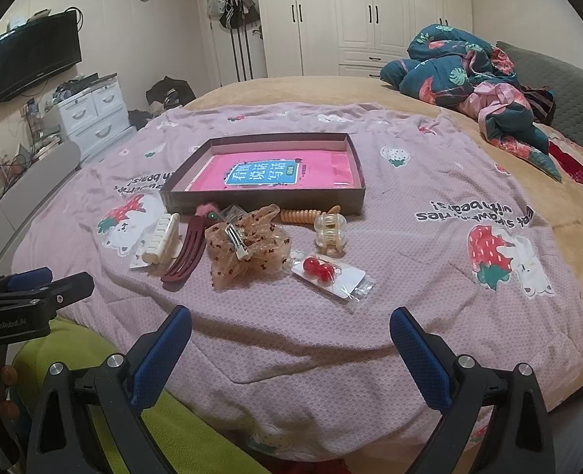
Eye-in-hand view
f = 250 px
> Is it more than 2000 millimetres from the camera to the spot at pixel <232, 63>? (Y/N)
Y.
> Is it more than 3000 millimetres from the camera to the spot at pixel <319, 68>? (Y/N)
N.
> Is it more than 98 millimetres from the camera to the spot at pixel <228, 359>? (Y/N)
Y.
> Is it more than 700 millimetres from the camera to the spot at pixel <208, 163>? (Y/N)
N.
